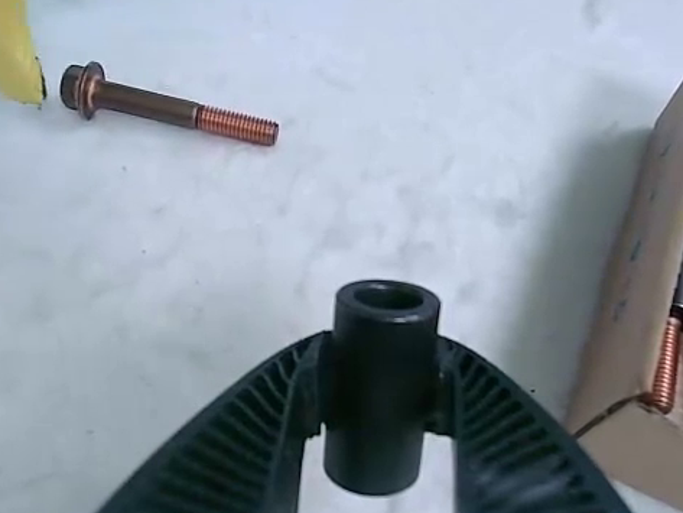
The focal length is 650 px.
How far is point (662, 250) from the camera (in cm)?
18.1
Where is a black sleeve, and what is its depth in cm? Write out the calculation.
Pixel: (383, 395)
Edges: (385, 281), (385, 496)
Apparent span = 496 - 281 = 215 px
Actual span ~ 4.4 cm
Distance from the camera = focal length * actual span / apparent span = 650 * 4.4 / 215 = 13.3 cm
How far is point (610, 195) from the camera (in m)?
0.248
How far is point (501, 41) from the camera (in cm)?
28.9
